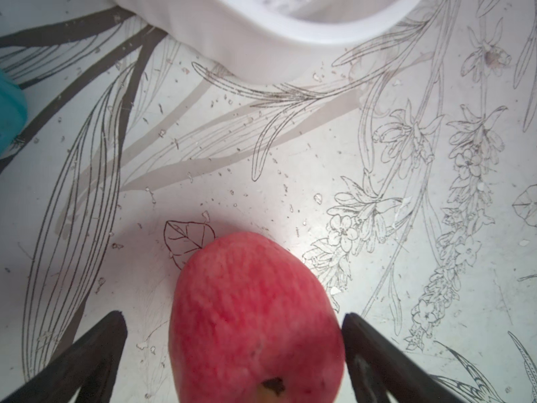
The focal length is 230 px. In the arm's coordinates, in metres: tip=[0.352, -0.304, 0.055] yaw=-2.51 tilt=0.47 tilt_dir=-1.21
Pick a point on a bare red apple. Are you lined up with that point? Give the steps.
Bare red apple: at (255, 314)
Where the gripper would land: (235, 325)
Error right in the image ~ 0.003 m
Error up in the image ~ 0.015 m
Image right, in the arm's axes = (cos(yaw), sin(yaw)) = (cos(-2.51), sin(-2.51)) = (-0.807, -0.590)
Image up, in the arm's axes = (-sin(yaw), cos(yaw)) = (0.590, -0.807)
Move = error right * image right + error up * image up = 0.003 * (-0.807, -0.590) + 0.015 * (0.590, -0.807) = (0.006, -0.014) m
New position = tip + move = (0.352, -0.304) + (0.006, -0.014) = (0.358, -0.318) m
Length of the move = sqrt(0.006**2 + (-0.014)**2) = 0.015 m
Lined up (within 0.02 m)? 0.015 < 0.02, so yes
